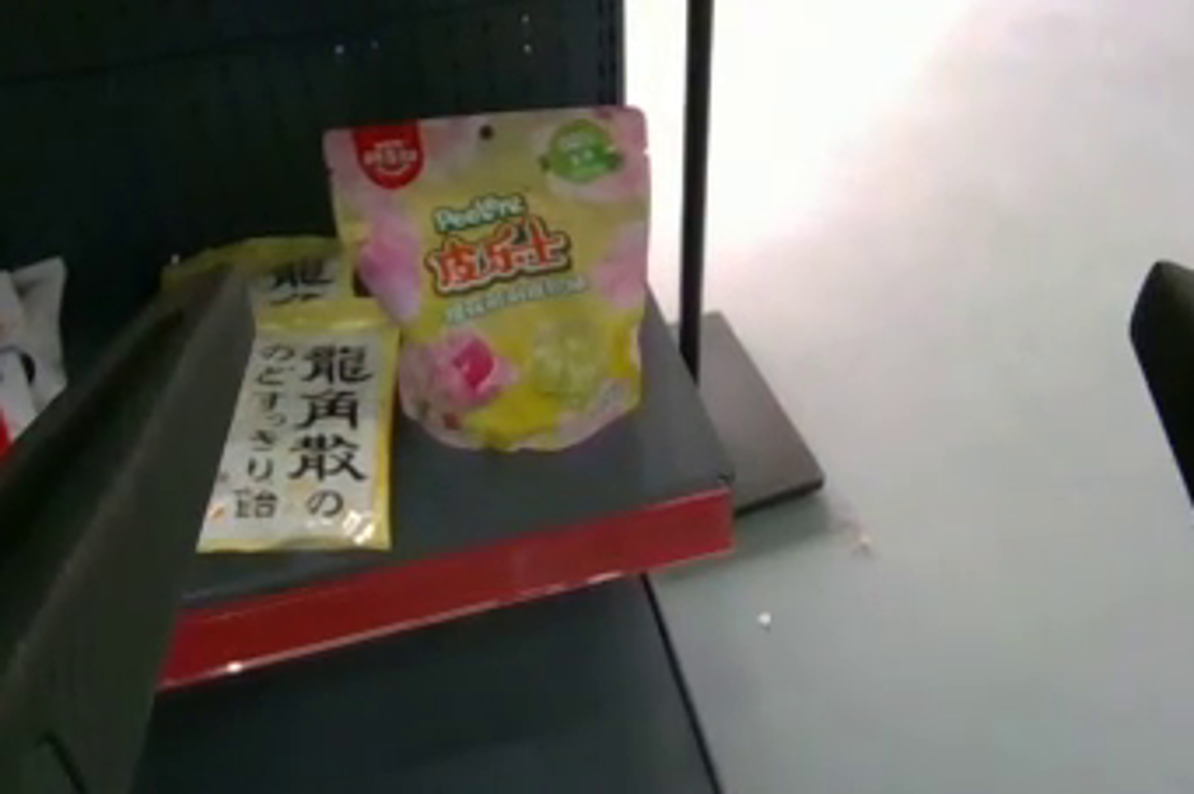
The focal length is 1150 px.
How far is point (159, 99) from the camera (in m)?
0.742
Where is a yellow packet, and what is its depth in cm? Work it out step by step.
Pixel: (488, 201)
Edge pixels: (370, 291), (646, 274)
Size in pixels = sqrt((646 - 370)**2 + (291 - 274)**2) = 277 px
Actual size ~ 15.6 cm
Depth = focal length * actual size / size in pixels = 1150 * 15.6 / 277 = 64.8 cm
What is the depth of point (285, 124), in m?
0.778
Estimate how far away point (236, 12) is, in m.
0.719
